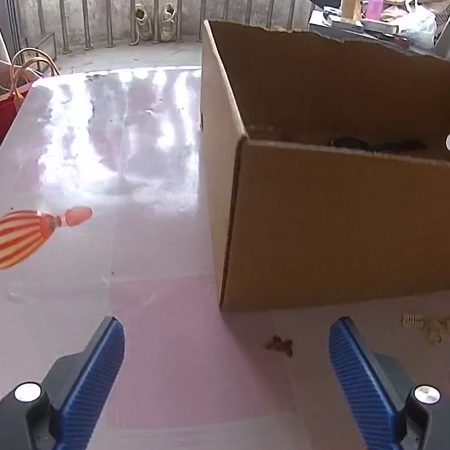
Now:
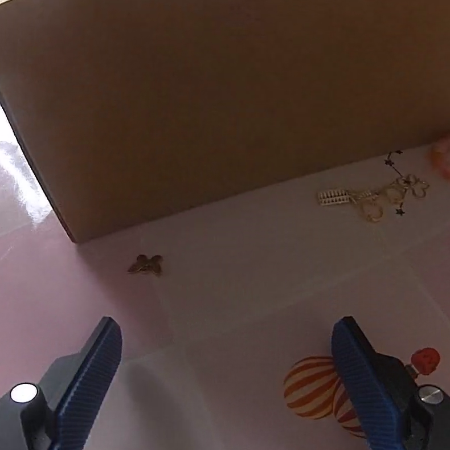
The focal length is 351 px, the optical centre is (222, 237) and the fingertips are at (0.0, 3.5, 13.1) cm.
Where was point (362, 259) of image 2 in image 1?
[422, 371]
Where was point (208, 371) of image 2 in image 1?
[315, 433]
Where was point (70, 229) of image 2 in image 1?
[224, 301]
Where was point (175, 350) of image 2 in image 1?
[296, 415]
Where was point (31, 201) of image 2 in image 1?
[171, 253]
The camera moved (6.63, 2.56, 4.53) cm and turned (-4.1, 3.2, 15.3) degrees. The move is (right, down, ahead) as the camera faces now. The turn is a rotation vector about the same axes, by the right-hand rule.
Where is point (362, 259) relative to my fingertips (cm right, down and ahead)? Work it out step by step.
Match in image 1: (422, 371)
Lens distortion: too large to triangulate
Depth by eye ≈ 14.0 cm
Right of the camera ≈ 5.9 cm
Down from the camera ≈ 0.9 cm
Offset = (right, down, depth) - fingertips = (5.9, 0.9, 14.0) - (0.0, 3.5, 13.1) = (5.9, -2.6, 0.9) cm
Between the fingers? no
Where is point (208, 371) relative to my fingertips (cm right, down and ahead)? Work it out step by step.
Match in image 1: (315, 433)
Lens distortion: too large to triangulate
Depth by eye ≈ 11.6 cm
Right of the camera ≈ -0.5 cm
Down from the camera ≈ 4.6 cm
Offset = (right, down, depth) - fingertips = (-0.5, 4.6, 11.6) - (0.0, 3.5, 13.1) = (-0.5, 1.1, -1.5) cm
Between the fingers? yes
